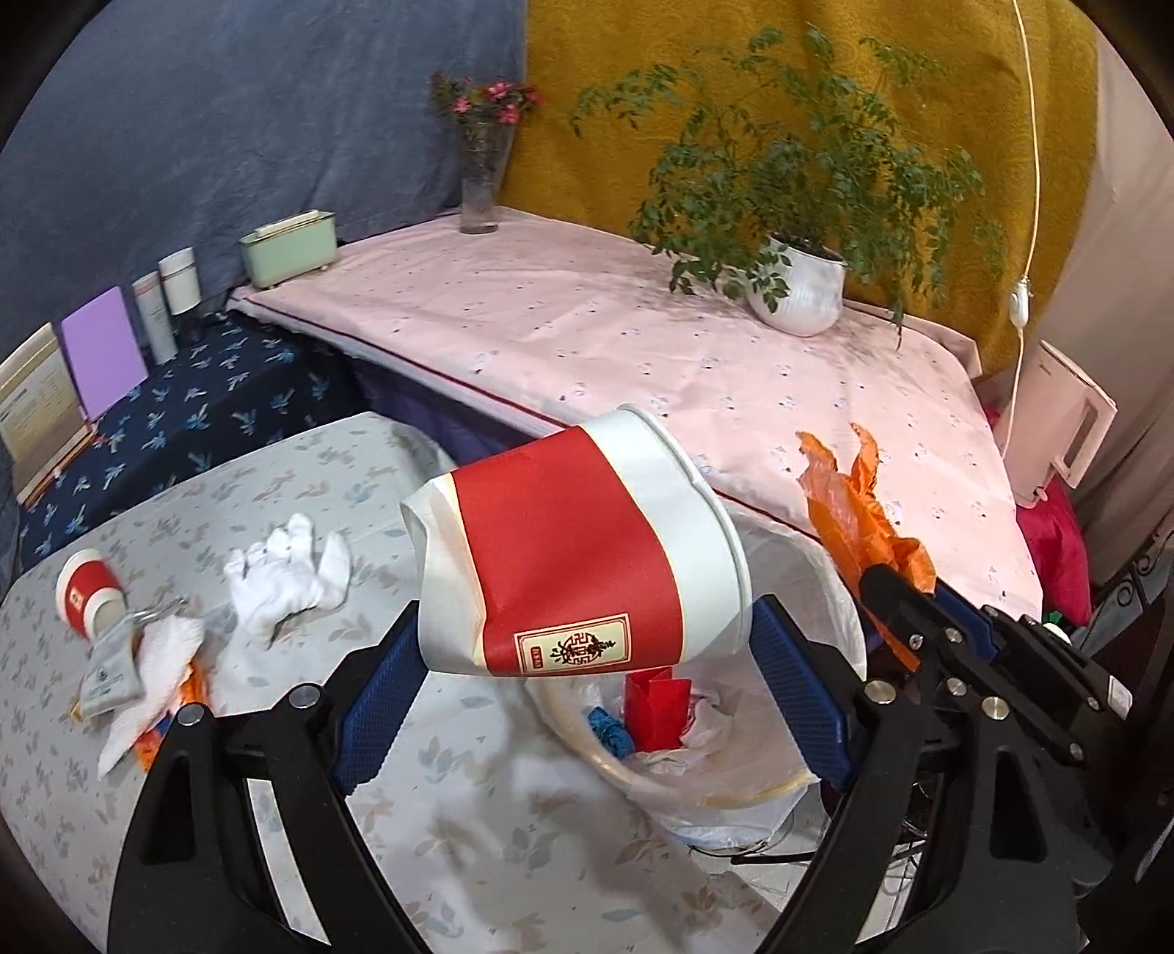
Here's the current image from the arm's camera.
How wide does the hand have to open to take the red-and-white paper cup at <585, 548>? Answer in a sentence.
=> The red-and-white paper cup at <585, 548> has a width of 0.081 meters.
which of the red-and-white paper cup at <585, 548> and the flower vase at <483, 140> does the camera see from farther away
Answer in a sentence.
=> Between the red-and-white paper cup at <585, 548> and the flower vase at <483, 140>, the more distant from the lens is the flower vase.
